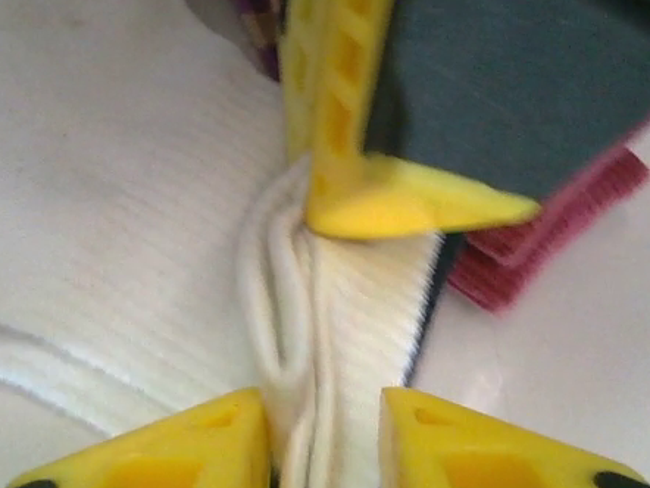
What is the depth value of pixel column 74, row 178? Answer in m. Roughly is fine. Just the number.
0.11
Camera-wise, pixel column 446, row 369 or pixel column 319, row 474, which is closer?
pixel column 319, row 474
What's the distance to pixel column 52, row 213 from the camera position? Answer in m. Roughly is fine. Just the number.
0.11
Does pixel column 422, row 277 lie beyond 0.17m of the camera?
No.
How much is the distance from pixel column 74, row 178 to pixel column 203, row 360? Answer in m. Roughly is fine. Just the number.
0.04
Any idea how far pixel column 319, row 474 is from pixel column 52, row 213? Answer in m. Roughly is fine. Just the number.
0.07
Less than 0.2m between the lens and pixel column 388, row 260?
Yes.
